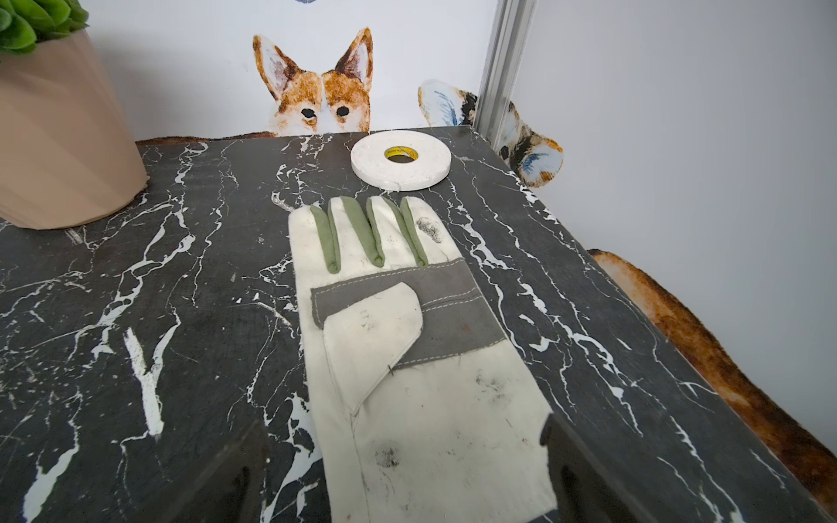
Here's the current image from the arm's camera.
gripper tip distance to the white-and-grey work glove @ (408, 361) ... 9 centimeters
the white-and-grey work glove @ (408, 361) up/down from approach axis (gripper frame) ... 5 centimeters down
